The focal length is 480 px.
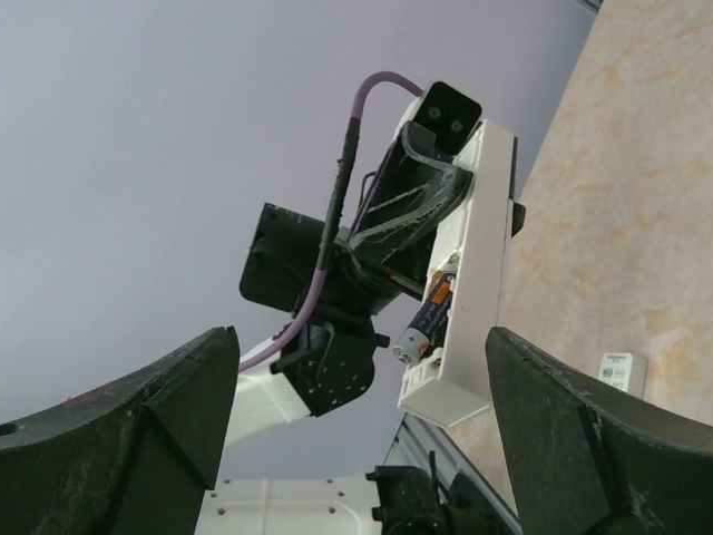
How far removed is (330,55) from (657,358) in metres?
0.575

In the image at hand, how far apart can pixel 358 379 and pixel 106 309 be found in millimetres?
479

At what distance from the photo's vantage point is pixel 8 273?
661mm

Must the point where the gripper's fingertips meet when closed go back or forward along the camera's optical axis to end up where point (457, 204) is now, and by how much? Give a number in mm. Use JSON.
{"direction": "forward", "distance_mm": 56}

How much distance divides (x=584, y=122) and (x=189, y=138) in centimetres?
54.9

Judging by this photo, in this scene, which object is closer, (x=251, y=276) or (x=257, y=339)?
(x=251, y=276)

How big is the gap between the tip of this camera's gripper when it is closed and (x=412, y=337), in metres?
0.029

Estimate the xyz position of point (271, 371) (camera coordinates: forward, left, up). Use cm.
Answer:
(37.2, 6.5, -8.0)

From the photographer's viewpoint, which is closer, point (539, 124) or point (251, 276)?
point (251, 276)

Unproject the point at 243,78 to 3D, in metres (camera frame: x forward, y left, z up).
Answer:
(0.687, 0.159, 0.267)

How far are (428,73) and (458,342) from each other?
67.4 centimetres

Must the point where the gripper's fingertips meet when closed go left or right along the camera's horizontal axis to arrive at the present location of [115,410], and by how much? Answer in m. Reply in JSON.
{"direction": "left", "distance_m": 0.042}

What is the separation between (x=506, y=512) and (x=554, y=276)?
0.278m

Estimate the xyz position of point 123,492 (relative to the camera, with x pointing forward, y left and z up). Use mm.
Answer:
(80, 39, -37)

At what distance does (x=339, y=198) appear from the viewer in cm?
28.8

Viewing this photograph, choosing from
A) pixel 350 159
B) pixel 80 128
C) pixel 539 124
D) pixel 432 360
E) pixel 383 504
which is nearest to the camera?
pixel 432 360

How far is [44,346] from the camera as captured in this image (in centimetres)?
68.1

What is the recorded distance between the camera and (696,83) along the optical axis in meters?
0.488

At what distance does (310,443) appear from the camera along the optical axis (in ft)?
2.580

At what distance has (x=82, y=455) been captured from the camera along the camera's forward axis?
6.9 centimetres

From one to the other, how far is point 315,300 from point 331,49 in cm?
50.6

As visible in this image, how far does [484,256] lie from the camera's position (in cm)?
18.0

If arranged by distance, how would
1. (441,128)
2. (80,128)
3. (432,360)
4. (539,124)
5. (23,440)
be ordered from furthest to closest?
(539,124), (80,128), (441,128), (432,360), (23,440)

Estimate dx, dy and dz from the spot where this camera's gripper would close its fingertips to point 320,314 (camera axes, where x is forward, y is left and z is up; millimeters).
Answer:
(211, 28, -14)

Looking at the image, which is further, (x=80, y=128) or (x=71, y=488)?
(x=80, y=128)

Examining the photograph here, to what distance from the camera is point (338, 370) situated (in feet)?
1.201

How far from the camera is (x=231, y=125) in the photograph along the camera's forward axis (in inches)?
27.24
